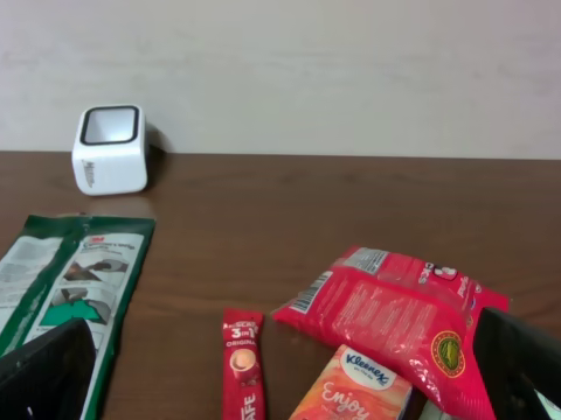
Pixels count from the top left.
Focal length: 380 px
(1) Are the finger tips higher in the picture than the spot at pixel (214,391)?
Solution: Yep
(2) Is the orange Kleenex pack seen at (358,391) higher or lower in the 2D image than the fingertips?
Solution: Lower
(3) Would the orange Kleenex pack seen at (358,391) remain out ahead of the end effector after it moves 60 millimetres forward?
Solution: Yep
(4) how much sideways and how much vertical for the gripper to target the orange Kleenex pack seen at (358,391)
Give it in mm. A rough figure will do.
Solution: 50 millimetres to the right, then 127 millimetres down
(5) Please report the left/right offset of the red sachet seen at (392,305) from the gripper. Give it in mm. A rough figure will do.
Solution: 84 millimetres to the right
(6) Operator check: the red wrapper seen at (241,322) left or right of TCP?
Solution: Left
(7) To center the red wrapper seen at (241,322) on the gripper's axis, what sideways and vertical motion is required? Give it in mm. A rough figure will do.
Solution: 28 millimetres to the left, then 135 millimetres down
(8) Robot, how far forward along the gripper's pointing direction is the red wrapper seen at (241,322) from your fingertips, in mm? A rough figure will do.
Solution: 162 millimetres
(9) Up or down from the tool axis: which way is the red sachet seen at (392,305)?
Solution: Down
